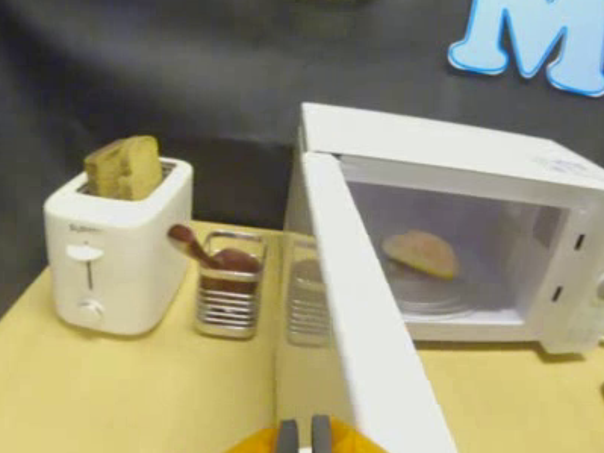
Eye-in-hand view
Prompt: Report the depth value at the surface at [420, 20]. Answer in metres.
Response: About 0.752 m

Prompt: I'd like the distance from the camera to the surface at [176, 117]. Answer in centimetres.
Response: About 76.5 cm

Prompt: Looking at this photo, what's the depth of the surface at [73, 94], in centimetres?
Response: About 73.3 cm

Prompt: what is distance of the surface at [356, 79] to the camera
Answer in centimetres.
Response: About 79.6 cm

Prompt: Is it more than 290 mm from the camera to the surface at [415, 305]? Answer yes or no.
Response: Yes

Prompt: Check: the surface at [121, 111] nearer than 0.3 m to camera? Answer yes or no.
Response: No

